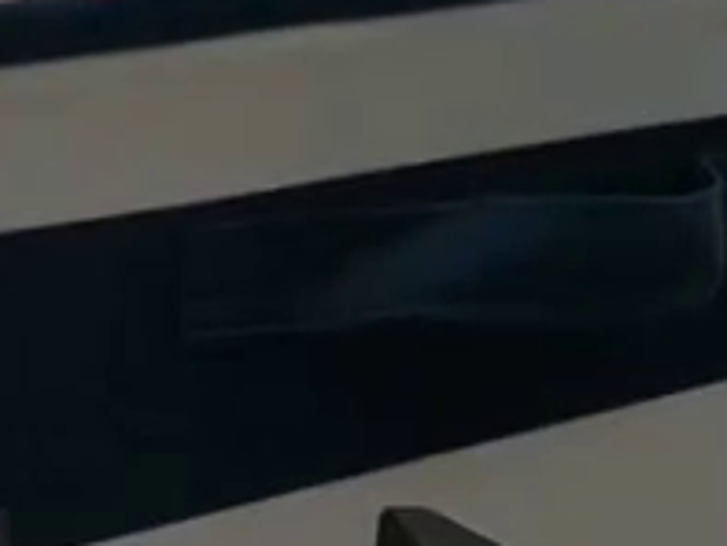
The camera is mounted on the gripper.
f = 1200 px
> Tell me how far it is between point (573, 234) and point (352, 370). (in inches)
About 2 inches.
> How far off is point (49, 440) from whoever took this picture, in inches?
About 9 inches.
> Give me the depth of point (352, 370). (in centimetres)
About 26 centimetres.
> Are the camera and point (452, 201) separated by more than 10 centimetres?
Yes.
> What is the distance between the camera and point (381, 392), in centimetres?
About 26 centimetres.
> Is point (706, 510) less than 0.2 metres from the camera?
No.
